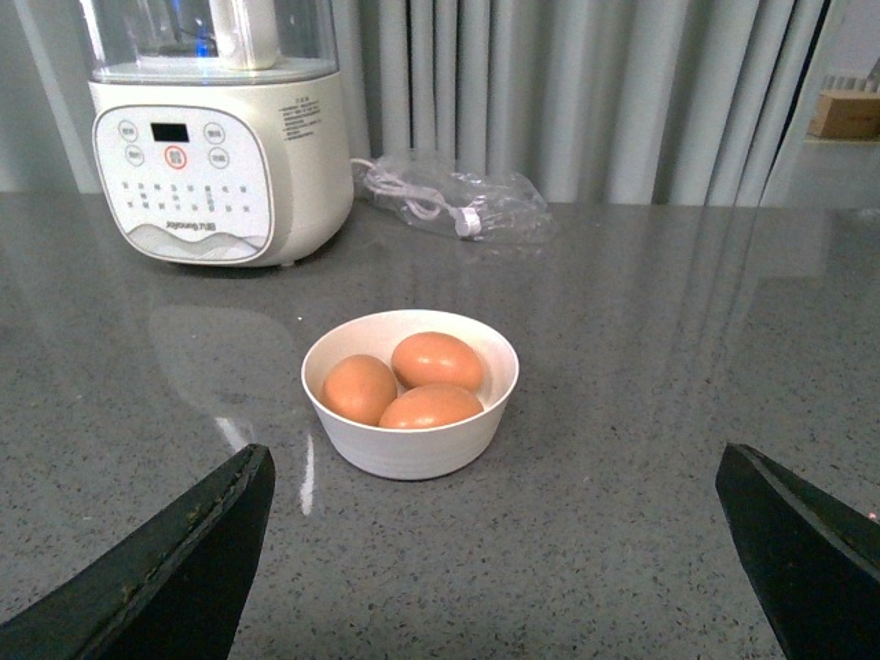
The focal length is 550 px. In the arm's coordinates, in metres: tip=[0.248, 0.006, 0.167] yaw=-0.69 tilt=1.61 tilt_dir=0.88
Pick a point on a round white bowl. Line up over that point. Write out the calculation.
Round white bowl: at (409, 443)
Where the gripper would land: below the picture
Offset right in the picture ≈ -0.026 m
Offset up in the picture ≈ 0.130 m
Picture right, in the arm's axes = (cos(yaw), sin(yaw)) = (cos(-0.69), sin(-0.69)) = (0.771, -0.637)
Picture up, in the arm's axes = (-sin(yaw), cos(yaw)) = (0.637, 0.771)
Move = offset right × picture right + offset up × picture up = -0.026 × (0.771, -0.637) + 0.130 × (0.637, 0.771) = (0.063, 0.117) m
Target = tip + move = (0.248, 0.006) + (0.063, 0.117) = (0.311, 0.123) m
Distance to move = √(0.063² + 0.117²) = 0.133 m
Lined up before moving (within 0.02 m)? 0.133 ≥ 0.02, so no
